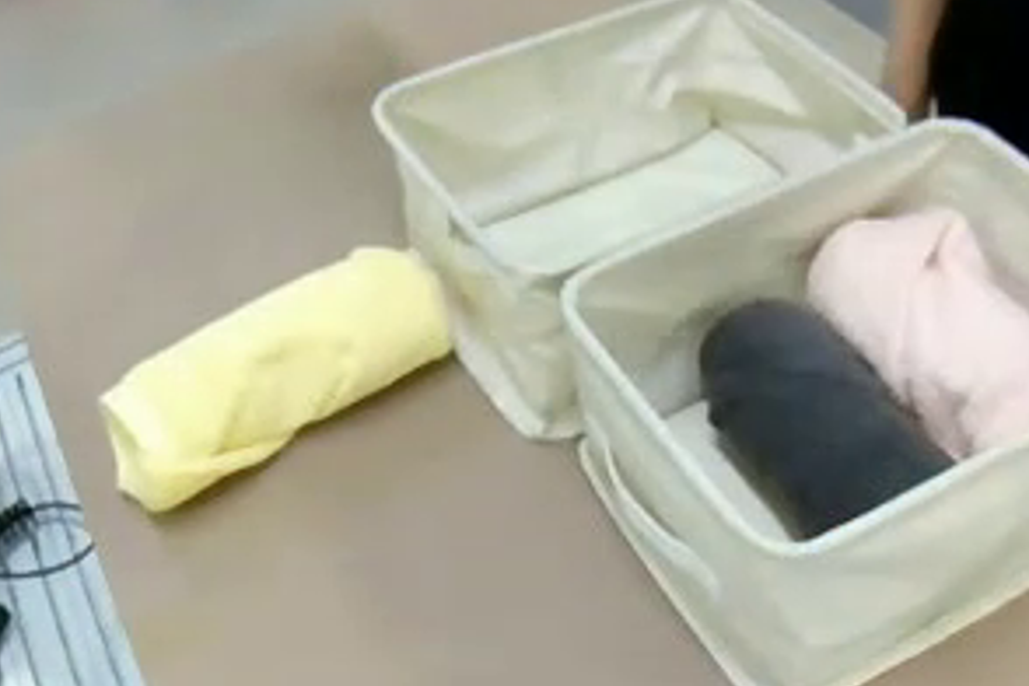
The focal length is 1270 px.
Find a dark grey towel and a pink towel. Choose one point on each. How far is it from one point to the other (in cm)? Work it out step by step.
Dark grey towel: at (810, 418), depth ≈ 64.7 cm
Pink towel: at (904, 285), depth ≈ 67.2 cm
Difference in the image plane ≈ 10.2 cm
Depth difference = 67.2 - 64.7 = 2.5 cm
Distance = sqrt(difference in the image plane^2 + depth difference^2) = sqrt(10.2^2 + 2.5^2) = 10.5 cm
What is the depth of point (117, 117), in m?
1.092
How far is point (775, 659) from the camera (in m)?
0.588
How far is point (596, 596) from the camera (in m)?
0.693
